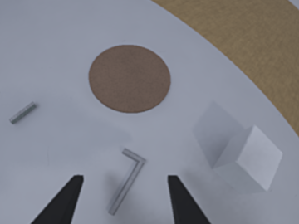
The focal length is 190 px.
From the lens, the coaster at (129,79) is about 23.0 cm away.
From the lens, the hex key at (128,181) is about 17.9 cm away.
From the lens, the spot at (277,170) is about 21.9 cm away.
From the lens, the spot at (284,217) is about 19.3 cm away.
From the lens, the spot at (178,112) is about 22.7 cm away.
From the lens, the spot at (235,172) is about 17.3 cm away.
